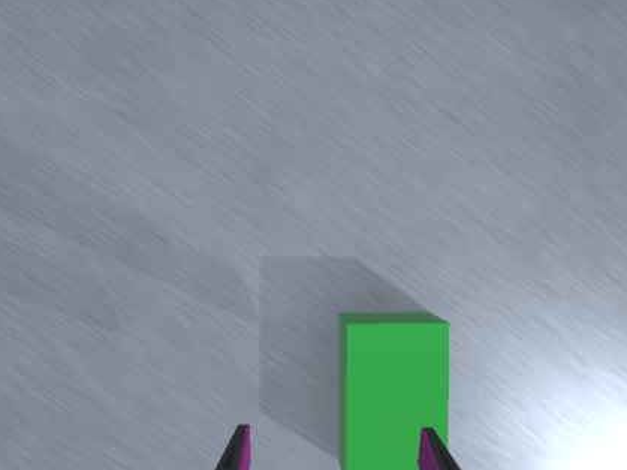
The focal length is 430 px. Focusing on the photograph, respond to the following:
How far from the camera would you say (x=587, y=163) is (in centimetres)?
20.5

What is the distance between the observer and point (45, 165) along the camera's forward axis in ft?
0.612

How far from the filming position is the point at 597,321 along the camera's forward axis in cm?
20.5

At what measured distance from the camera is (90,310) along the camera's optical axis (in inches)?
7.40

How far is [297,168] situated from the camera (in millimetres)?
194

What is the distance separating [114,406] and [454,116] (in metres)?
0.204

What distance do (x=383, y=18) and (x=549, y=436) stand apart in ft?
0.692

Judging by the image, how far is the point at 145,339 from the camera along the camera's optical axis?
190mm

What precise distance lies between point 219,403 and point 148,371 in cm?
3.5

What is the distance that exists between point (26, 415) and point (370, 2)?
0.792ft

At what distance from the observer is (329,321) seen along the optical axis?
0.196 metres

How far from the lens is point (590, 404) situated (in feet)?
0.674

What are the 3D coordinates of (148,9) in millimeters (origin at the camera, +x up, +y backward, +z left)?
(99, -189, 73)

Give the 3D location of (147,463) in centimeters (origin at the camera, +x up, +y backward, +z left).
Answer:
(-10.4, -19.0, 7.5)

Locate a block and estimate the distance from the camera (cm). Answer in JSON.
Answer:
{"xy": [389, 397], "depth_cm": 17.4}
